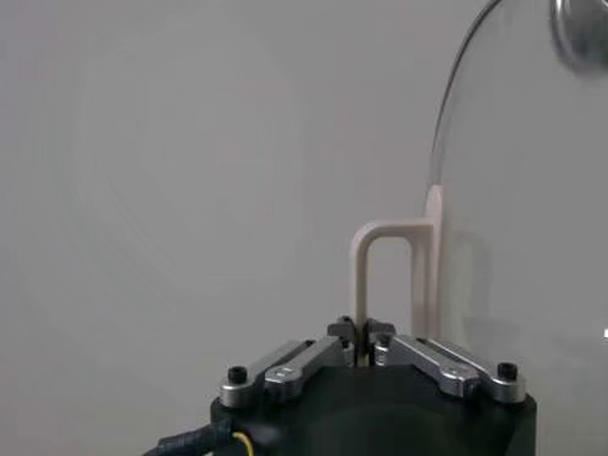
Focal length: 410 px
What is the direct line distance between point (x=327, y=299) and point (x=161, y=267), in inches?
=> 9.3 in.
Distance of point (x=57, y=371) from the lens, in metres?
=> 0.621 m.
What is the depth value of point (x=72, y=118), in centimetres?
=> 58.6 cm.
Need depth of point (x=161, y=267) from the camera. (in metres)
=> 0.586 m.
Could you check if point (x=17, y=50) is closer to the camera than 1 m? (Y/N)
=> Y.
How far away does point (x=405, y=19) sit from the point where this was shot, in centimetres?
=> 52.1 cm.
